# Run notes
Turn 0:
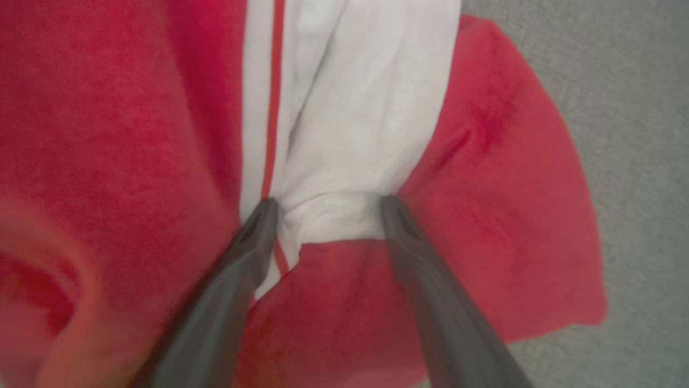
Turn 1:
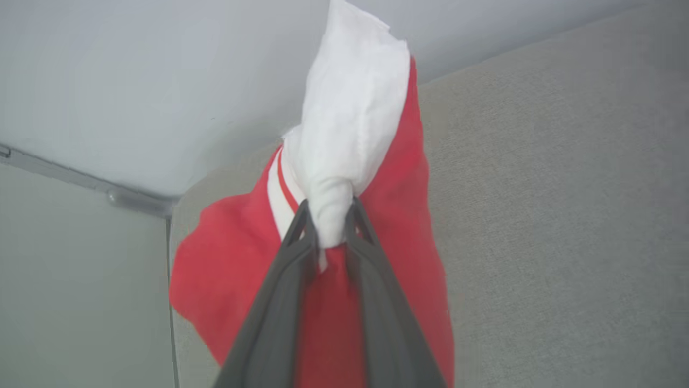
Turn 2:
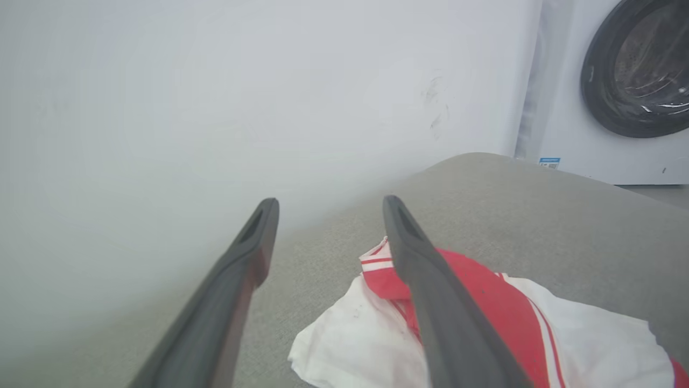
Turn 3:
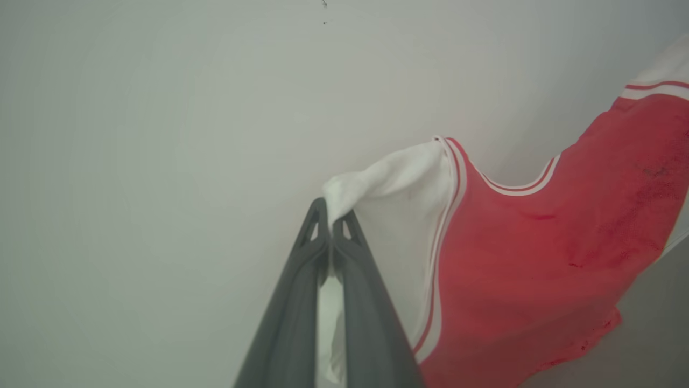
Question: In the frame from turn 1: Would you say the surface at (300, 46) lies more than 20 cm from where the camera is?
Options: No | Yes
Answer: Yes

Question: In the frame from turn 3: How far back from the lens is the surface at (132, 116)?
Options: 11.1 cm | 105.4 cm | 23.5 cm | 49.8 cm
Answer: 23.5 cm

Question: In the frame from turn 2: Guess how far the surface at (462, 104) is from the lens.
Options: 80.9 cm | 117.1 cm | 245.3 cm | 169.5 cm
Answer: 80.9 cm

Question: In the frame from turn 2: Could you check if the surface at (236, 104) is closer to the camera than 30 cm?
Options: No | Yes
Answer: No

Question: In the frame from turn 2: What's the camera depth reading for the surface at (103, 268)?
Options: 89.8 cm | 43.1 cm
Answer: 43.1 cm

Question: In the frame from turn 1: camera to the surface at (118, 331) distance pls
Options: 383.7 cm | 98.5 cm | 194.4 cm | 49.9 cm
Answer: 49.9 cm

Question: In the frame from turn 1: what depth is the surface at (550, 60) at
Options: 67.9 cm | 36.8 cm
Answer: 36.8 cm

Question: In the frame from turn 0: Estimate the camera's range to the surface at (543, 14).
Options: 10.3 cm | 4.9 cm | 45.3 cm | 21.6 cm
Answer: 10.3 cm

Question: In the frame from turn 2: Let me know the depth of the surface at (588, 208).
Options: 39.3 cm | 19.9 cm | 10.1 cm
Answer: 39.3 cm

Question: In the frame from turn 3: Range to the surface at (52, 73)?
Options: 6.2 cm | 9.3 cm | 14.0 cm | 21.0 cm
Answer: 21.0 cm

